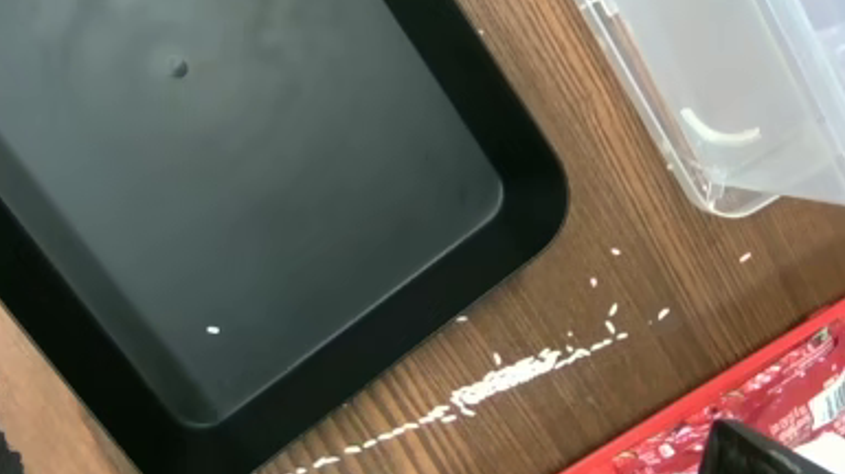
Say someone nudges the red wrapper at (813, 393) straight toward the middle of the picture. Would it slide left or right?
left
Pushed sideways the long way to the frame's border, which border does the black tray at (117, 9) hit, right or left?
right
